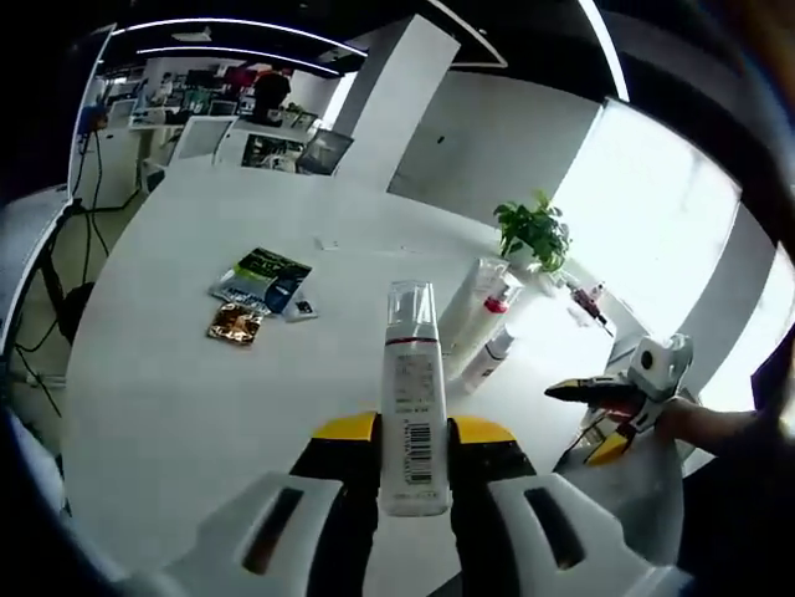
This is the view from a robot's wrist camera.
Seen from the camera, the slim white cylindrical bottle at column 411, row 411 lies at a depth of 10.3 cm.
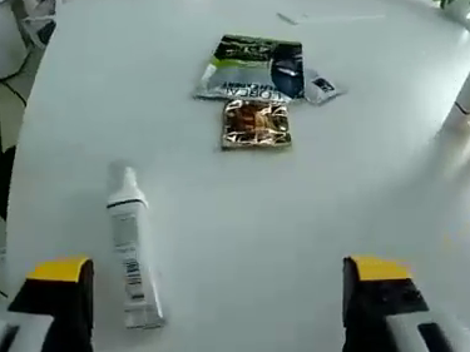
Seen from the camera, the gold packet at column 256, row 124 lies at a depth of 24.7 cm.
